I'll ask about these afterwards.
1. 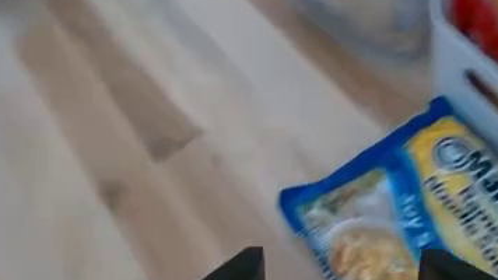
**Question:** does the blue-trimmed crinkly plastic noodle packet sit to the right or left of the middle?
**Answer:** right

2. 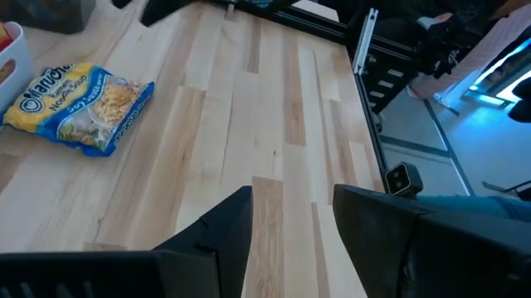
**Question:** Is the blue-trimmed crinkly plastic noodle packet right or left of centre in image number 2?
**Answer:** left

